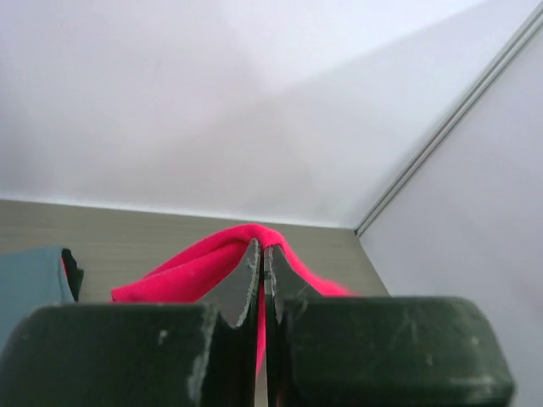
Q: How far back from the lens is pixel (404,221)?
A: Roughly 108.5 centimeters.
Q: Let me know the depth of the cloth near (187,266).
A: Roughly 16.5 centimeters.
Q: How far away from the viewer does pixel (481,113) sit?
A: Roughly 90.1 centimeters.
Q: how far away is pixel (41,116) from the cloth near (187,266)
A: Roughly 64.8 centimeters.
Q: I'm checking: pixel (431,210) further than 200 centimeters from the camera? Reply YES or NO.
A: NO.
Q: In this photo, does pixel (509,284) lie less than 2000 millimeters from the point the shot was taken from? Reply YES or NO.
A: YES.
